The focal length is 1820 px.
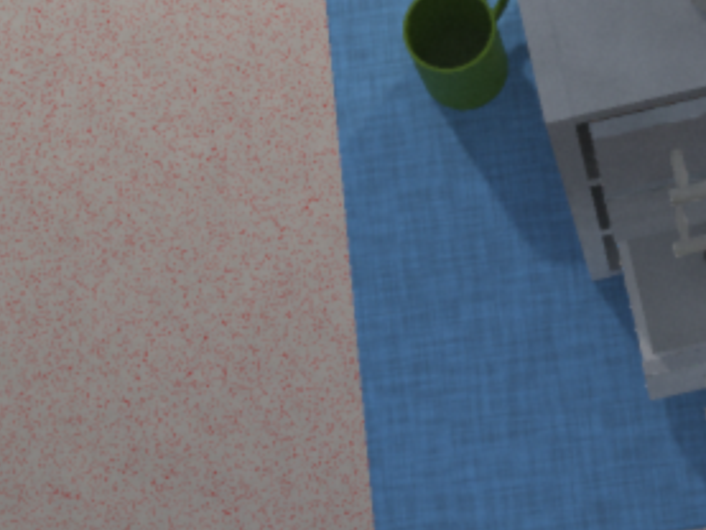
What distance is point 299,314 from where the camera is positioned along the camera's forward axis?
2.31 meters

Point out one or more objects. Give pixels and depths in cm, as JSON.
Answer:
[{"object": "mug", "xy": [457, 39], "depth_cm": 161.8}]

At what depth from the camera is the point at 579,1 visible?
1106 mm

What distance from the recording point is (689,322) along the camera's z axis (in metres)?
1.51

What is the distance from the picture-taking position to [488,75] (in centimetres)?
154.4

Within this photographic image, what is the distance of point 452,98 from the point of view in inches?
61.98

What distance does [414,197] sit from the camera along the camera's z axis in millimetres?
1599

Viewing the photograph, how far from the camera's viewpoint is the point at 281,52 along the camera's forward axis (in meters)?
2.39

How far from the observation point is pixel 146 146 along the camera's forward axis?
2.39m
